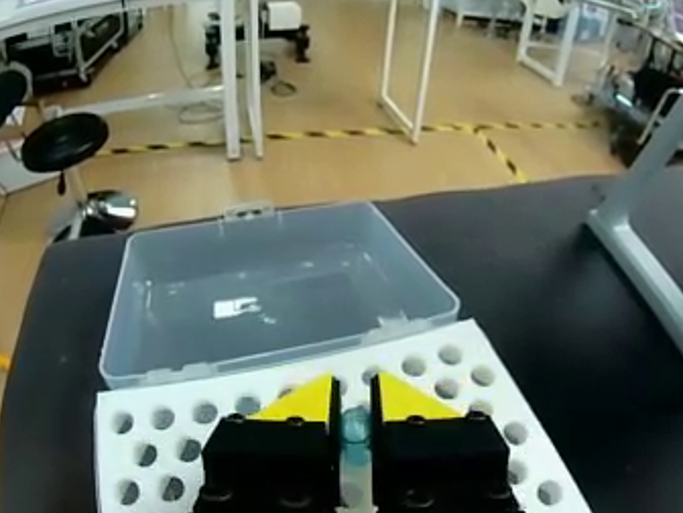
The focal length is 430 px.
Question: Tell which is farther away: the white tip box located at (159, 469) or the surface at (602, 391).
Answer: Comparing how far the white tip box located at (159, 469) and the surface at (602, 391) are from the camera, the farther is the surface at (602, 391).

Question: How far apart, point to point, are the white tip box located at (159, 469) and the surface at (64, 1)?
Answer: Going straight from the white tip box located at (159, 469) to the surface at (64, 1) covers 1555 mm.

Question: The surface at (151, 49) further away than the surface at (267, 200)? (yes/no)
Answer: yes

